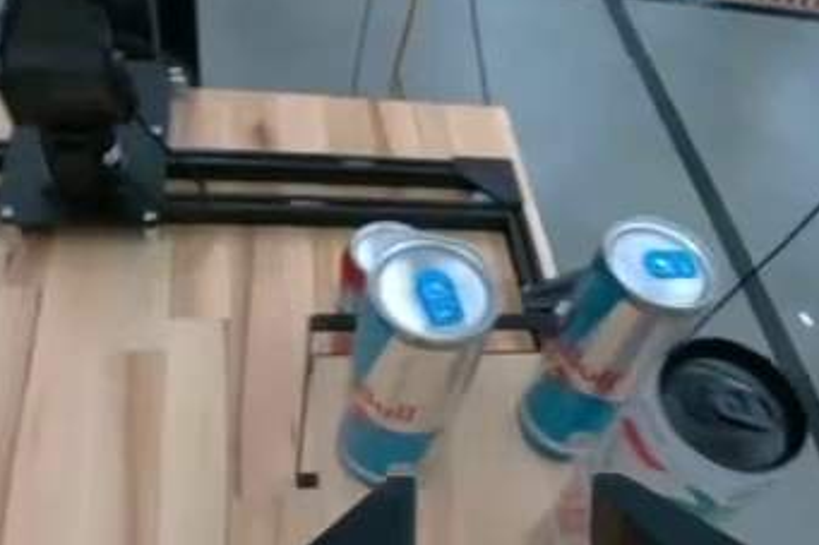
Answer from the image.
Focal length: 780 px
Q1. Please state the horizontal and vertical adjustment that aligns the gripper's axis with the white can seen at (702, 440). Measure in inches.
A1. right by 3in, down by 2in

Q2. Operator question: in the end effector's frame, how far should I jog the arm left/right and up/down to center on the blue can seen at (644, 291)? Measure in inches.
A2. right by 3in, down by 1in

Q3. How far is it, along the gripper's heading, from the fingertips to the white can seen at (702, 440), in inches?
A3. 5in

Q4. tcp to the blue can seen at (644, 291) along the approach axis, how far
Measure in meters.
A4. 0.21m

